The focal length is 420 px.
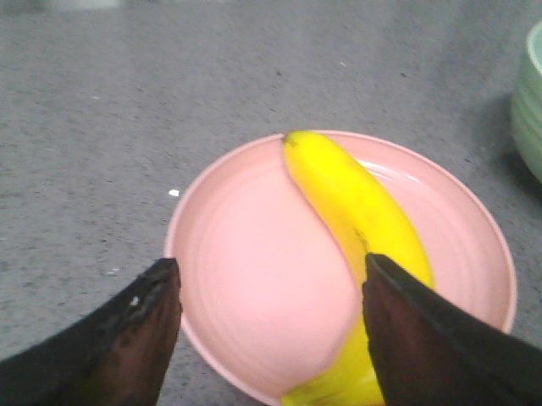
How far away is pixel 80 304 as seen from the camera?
23.7 cm

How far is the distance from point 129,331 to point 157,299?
15 millimetres

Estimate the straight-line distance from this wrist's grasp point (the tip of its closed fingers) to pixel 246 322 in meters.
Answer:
0.12

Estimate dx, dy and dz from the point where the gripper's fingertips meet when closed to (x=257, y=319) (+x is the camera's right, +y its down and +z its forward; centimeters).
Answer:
(-0.8, 4.1, 11.6)

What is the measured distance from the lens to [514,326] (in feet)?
0.80

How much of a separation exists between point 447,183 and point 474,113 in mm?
143

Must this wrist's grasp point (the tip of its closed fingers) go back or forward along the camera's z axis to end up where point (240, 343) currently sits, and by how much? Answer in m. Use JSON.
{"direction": "forward", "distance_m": 0.099}

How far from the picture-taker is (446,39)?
0.50 metres

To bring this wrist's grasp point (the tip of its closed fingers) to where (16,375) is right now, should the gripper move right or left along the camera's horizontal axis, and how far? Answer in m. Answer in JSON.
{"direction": "left", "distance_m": 0.034}

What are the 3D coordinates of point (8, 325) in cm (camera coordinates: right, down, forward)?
(-14.2, 7.5, 22.6)

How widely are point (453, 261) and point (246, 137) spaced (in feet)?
0.60

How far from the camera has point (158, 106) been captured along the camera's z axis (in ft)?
1.22

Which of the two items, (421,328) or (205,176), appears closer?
(421,328)

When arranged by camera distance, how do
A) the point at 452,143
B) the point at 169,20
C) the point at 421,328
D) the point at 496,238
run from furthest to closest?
1. the point at 169,20
2. the point at 452,143
3. the point at 496,238
4. the point at 421,328

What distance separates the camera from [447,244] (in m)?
0.28

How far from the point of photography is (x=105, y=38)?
44.5 cm

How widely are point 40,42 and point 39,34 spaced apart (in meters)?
0.02

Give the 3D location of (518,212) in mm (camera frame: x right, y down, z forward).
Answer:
(182, 20, 311)

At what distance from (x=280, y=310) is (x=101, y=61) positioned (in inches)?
12.34

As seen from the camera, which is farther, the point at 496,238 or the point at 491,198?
the point at 491,198

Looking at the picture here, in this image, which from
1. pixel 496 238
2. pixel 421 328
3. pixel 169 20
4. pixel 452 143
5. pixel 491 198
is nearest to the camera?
pixel 421 328

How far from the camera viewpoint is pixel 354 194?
0.815ft

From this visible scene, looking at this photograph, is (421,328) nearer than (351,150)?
Yes

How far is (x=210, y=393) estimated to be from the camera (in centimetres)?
21.1

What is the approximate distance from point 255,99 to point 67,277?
0.725 ft

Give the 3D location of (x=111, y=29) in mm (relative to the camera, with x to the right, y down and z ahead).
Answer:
(-175, -172, 460)

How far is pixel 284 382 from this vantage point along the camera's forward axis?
203 mm
